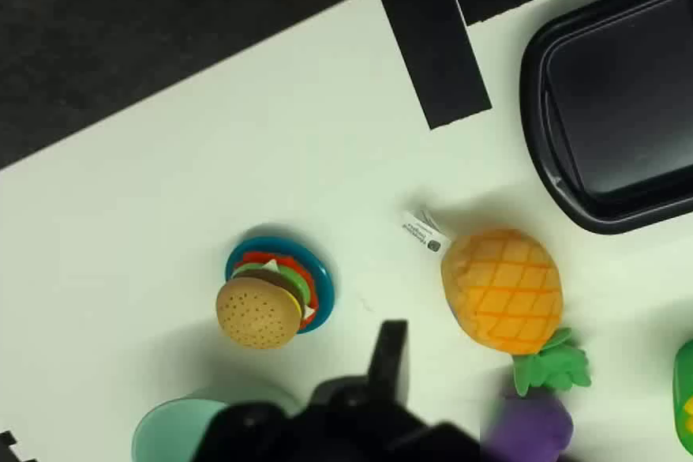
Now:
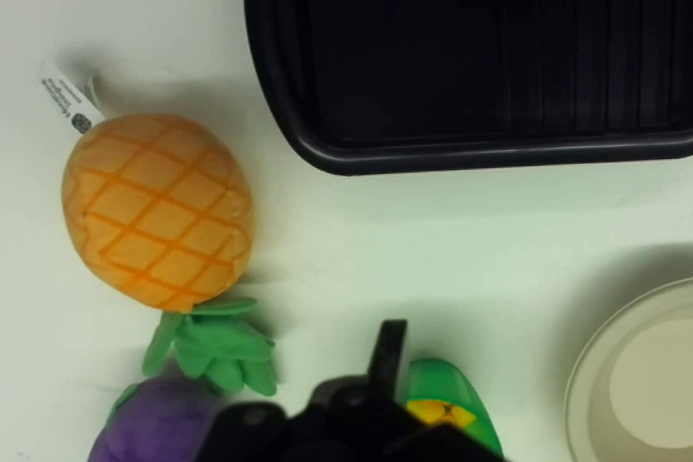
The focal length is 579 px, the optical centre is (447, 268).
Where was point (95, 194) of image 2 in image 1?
[479, 300]
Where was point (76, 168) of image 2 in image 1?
[463, 287]
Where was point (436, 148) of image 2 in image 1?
[684, 197]
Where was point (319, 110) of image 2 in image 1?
[583, 188]
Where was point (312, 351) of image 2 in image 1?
[609, 351]
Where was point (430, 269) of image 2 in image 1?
[690, 275]
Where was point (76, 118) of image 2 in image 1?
[430, 244]
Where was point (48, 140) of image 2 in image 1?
[404, 255]
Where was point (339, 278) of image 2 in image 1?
[620, 297]
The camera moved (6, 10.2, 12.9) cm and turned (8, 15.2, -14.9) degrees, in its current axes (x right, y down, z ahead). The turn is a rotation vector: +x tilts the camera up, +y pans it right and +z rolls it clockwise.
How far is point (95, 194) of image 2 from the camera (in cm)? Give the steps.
Match in image 1: (479, 300)
Lens distortion: small
Without the rotation = (479, 300) rotated by (-8, -15.2, 14.9) degrees = (304, 370)
Shift in x = 304 - 95 = 209 px
Pixels from centre = 304 - 447 = -143 px
Depth = (focal length × move right - pixels from centre × move ahead) / shift = (579 × 6 - (-143) × 12.9) / 209 = (3474 - (-1844.7)) / 209 = 5318.7 / 209 = 25.4 cm
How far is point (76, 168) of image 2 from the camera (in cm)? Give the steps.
Match in image 1: (463, 287)
Lens distortion: small
Without the rotation = (463, 287) rotated by (-8, -15.2, 14.9) degrees = (291, 353)
Shift in x = 291 - 76 = 215 px
Pixels from centre = 291 - 447 = -156 px
Depth = (focal length × move right - pixels from centre × move ahead) / shift = (579 × 6 - (-156) × 12.9) / 215 = (3474 - (-2012.4)) / 215 = 5486.4 / 215 = 25.5 cm
